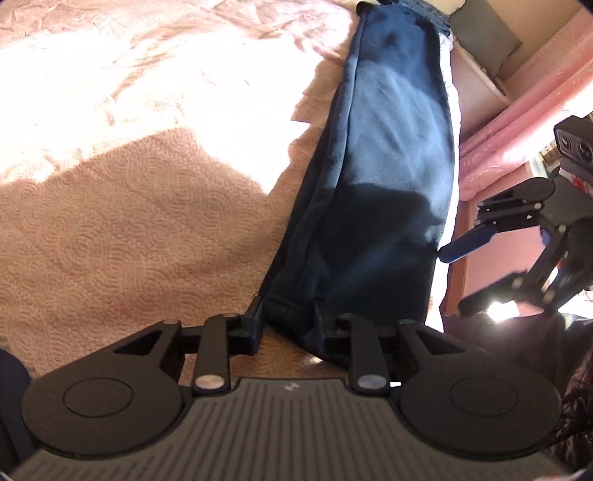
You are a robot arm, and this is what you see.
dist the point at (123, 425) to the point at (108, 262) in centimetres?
13.8 centimetres

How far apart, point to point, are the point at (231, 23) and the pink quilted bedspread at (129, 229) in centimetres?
33.1 centimetres

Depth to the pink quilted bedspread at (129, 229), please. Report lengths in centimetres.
16.1 centimetres

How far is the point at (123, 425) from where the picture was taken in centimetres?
4.2 centimetres

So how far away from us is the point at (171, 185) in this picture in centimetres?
18.0 centimetres

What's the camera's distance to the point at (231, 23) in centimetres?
29.0 centimetres

